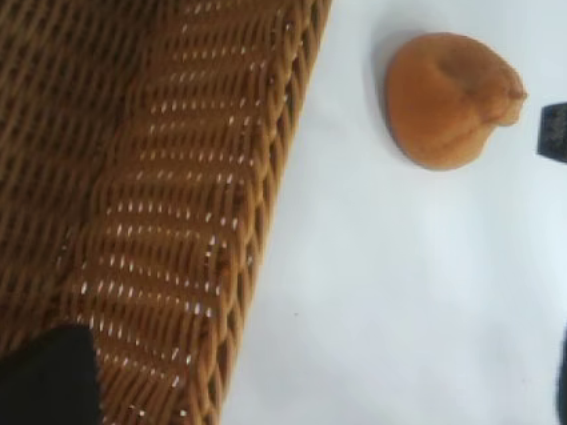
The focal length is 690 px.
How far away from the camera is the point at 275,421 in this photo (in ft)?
1.205

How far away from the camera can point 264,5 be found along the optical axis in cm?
26.6

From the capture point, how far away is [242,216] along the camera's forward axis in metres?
0.233

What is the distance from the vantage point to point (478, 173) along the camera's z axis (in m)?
0.479

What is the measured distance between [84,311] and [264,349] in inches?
4.75

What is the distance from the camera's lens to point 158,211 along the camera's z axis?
0.262 m

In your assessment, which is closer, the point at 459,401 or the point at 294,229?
the point at 294,229

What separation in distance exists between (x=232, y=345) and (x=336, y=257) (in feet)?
0.577

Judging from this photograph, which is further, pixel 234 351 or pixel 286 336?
pixel 286 336

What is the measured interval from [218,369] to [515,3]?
1.307ft

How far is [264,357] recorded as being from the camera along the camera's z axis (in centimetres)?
36.3

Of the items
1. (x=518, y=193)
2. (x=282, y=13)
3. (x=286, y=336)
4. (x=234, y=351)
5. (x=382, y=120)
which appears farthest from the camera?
(x=518, y=193)

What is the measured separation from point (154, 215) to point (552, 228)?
1.264ft

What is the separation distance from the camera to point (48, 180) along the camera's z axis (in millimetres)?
274

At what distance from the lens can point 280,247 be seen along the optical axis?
370mm

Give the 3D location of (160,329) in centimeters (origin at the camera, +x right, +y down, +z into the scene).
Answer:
(-4.2, 4.1, 24.1)

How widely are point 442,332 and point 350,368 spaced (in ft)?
0.284

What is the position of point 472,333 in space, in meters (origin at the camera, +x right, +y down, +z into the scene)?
(0.133, 0.086, 0.476)

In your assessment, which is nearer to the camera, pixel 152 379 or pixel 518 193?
pixel 152 379

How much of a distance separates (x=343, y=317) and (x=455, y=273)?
10.7 centimetres

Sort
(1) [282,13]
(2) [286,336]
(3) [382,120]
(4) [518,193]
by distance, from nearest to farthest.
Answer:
1. (1) [282,13]
2. (2) [286,336]
3. (3) [382,120]
4. (4) [518,193]

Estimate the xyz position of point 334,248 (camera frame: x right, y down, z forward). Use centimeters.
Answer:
(2.9, 2.1, 39.4)

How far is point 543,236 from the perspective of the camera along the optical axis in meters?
0.533
